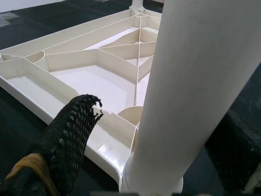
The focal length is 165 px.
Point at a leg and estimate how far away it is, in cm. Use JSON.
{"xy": [195, 89], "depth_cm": 5.7}
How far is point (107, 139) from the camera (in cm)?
18.2
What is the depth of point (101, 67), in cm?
29.6
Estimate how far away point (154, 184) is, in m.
0.092
